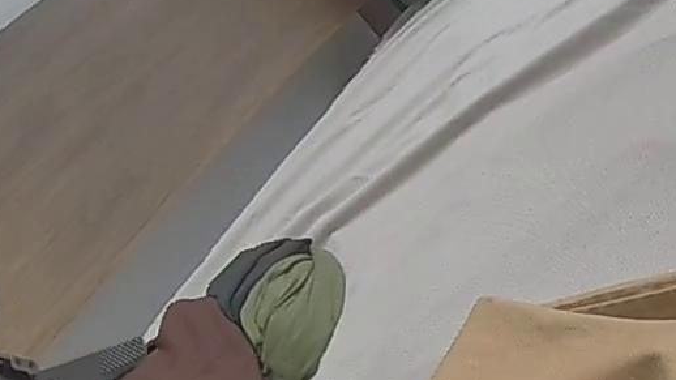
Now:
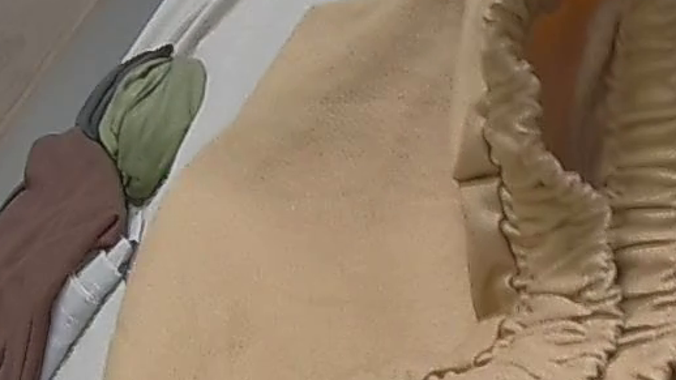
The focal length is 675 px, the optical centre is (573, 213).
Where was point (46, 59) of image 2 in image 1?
[165, 199]
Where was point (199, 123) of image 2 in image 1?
[345, 336]
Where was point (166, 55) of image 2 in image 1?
[307, 250]
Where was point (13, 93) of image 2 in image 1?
[131, 227]
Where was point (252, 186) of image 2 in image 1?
out of view
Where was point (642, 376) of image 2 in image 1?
out of view
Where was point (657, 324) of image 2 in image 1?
out of view
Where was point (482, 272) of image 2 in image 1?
out of view
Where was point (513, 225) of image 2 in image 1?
out of view
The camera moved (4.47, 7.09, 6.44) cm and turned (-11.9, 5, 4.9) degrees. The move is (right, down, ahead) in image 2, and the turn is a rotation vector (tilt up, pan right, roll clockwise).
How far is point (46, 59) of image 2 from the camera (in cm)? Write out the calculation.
Match in image 1: (165, 199)
Lens distortion: too large to triangulate
Depth ≈ 84.7 cm
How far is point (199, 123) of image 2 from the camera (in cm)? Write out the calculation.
Match in image 1: (345, 336)
Lens distortion: too large to triangulate
Depth ≈ 44.6 cm
